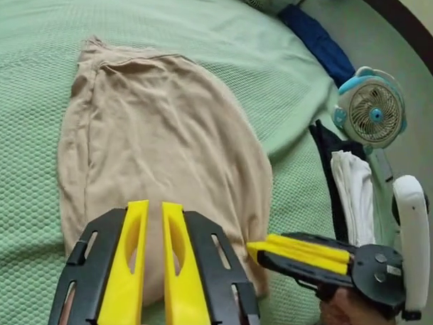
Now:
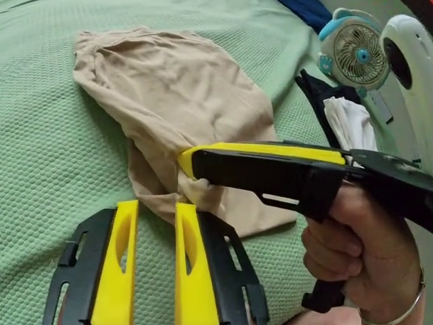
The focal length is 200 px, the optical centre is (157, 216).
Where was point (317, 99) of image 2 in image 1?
[326, 150]
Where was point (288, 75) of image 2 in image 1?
[303, 122]
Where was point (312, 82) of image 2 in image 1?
[324, 133]
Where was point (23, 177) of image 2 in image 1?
[38, 165]
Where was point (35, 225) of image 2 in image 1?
[42, 216]
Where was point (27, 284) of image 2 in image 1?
[19, 274]
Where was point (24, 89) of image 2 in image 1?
[57, 78]
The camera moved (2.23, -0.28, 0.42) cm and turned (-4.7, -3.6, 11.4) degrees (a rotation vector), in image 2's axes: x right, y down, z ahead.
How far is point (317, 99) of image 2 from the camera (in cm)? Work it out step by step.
Match in image 1: (326, 150)
Lens distortion: too large to triangulate
Depth ≈ 29.2 cm
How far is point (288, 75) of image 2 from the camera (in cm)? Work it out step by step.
Match in image 1: (303, 122)
Lens distortion: too large to triangulate
Depth ≈ 29.3 cm
